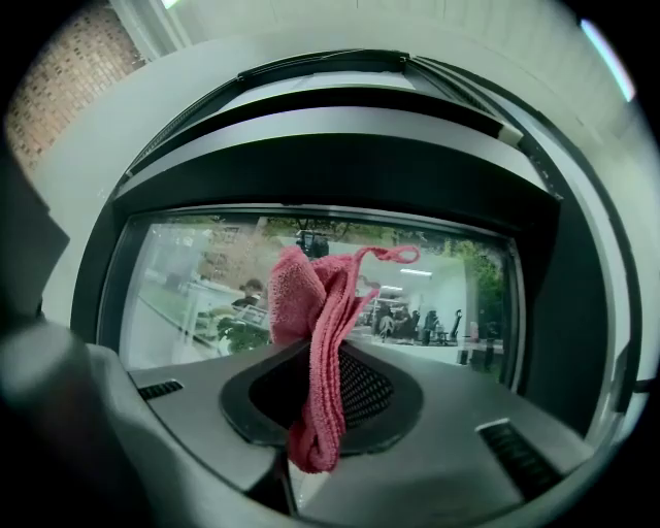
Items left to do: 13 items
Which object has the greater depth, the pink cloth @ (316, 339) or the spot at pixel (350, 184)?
spot at pixel (350, 184)
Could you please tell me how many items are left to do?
There are 13 items left to do.
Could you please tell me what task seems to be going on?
Handling a cloth with a gripper
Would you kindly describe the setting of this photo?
Indoors, near a reflective glass panel
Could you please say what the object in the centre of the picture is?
A pink cloth with a hanging loop
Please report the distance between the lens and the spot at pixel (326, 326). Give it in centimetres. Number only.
9.7
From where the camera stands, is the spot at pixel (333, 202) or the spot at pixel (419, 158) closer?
spot at pixel (419, 158)
